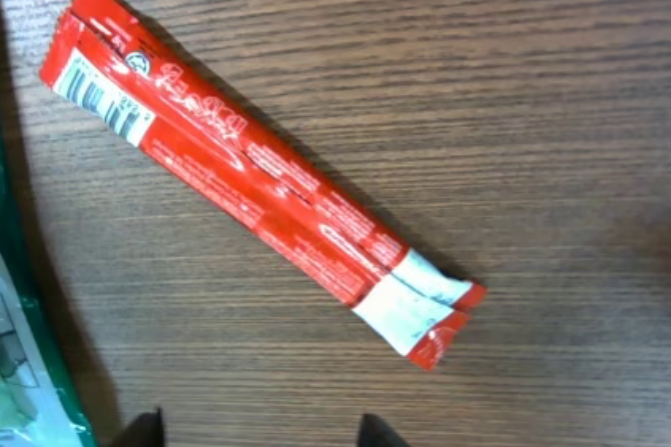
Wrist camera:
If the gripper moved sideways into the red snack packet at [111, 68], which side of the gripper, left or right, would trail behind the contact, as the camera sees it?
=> right
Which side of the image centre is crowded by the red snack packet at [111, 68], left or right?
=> left
